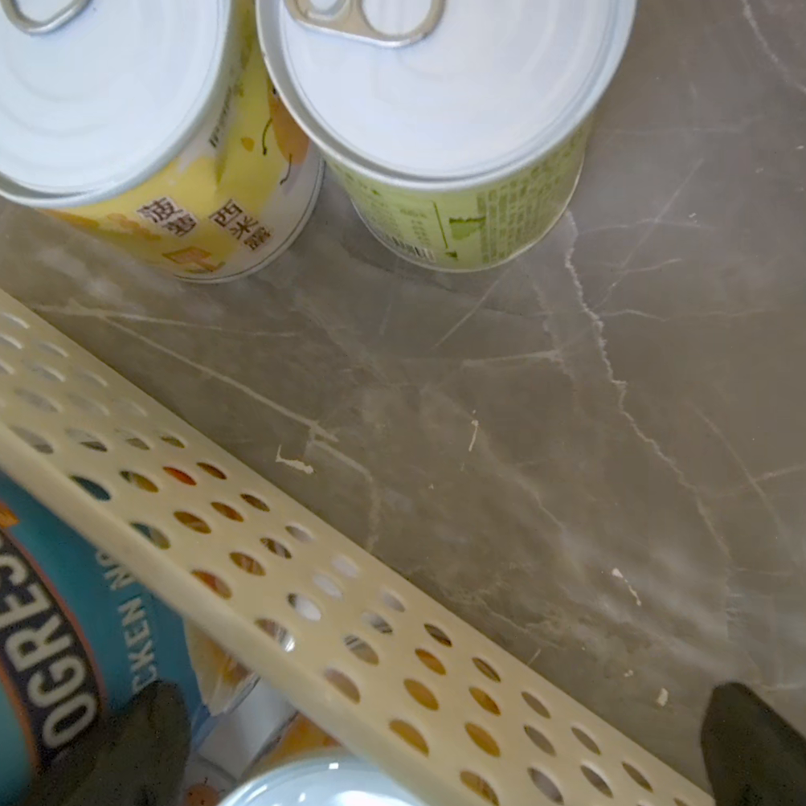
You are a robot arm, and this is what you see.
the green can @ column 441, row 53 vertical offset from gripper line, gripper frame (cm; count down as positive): -9.8
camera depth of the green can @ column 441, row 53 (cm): 10.8
